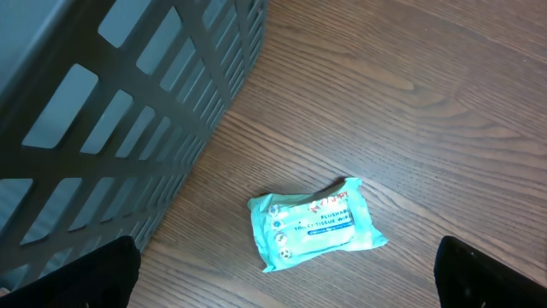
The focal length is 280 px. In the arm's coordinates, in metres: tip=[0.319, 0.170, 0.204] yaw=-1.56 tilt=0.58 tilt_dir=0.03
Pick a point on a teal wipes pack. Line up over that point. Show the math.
Teal wipes pack: at (315, 224)
Spot straight below the gripper: (274, 212)
Error right in the image ~ 0.041 m
Error up in the image ~ -0.010 m
Image right, in the arm's axes = (cos(yaw), sin(yaw)) = (cos(-1.56), sin(-1.56)) = (0.011, -1.000)
Image up, in the arm's axes = (-sin(yaw), cos(yaw)) = (1.000, 0.011)
Move = error right * image right + error up * image up = 0.041 * (0.011, -1.000) + (-0.010) * (1.000, 0.011) = (-0.010, -0.041) m
Goal = tip + move = (0.319, 0.170) + (-0.010, -0.041) = (0.309, 0.129) m
Length of the move = sqrt((-0.010)**2 + (-0.041)**2) = 0.042 m
Lined up already (within 0.02 m)? 0.042 >= 0.02, so no
